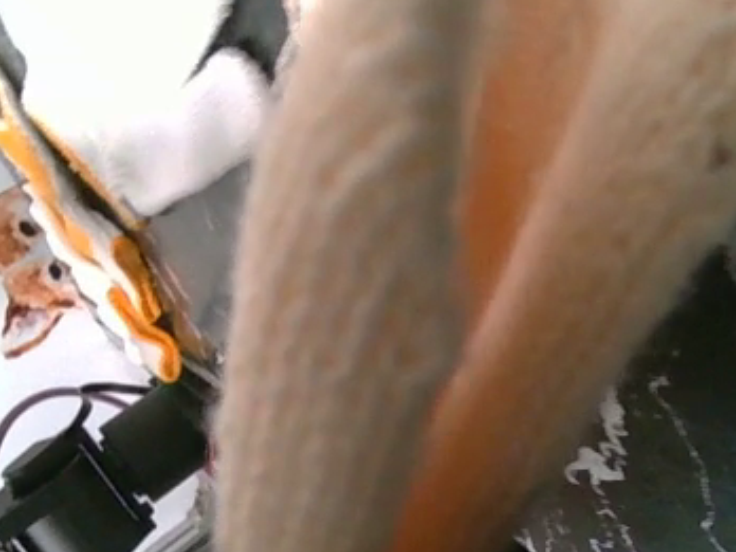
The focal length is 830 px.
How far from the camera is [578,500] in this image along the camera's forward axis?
192 millimetres

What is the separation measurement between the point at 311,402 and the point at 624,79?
0.04 metres

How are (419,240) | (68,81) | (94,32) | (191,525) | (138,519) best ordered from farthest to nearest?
(191,525) → (138,519) → (68,81) → (94,32) → (419,240)

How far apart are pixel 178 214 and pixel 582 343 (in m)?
0.29

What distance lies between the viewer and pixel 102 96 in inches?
11.28

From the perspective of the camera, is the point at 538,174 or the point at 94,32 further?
the point at 94,32

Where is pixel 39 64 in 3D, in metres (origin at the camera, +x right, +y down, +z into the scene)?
(-0.122, -0.078, 0.313)

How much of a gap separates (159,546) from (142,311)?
0.40m

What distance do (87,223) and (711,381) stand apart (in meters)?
0.40

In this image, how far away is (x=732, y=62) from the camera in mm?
63

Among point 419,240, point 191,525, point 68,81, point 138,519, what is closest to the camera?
point 419,240

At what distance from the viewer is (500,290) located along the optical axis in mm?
70

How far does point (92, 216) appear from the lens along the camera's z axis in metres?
0.46

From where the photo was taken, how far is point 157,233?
39.1 centimetres

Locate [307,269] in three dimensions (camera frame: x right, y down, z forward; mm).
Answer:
(-4, 0, 60)

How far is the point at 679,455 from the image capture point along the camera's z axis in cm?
14.7

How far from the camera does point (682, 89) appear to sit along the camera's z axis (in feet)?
0.21

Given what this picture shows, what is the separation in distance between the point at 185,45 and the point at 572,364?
0.550 feet

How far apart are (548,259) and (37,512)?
0.48 meters

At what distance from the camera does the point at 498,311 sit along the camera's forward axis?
0.07m

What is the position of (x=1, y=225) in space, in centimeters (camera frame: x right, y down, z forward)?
(-34.2, -4.7, 78.2)

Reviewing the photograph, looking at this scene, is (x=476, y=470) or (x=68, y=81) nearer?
(x=476, y=470)

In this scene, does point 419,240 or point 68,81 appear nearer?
point 419,240
